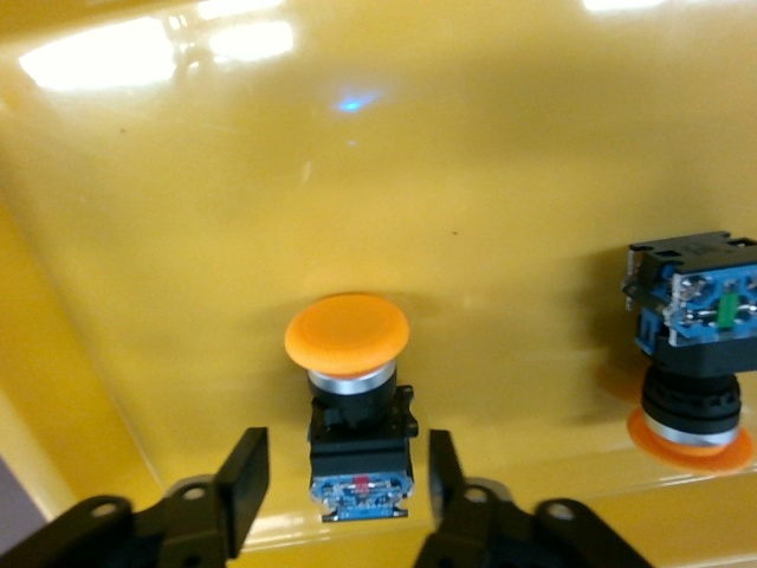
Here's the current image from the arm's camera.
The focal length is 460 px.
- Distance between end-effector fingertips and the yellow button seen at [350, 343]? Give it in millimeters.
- 48 millimeters
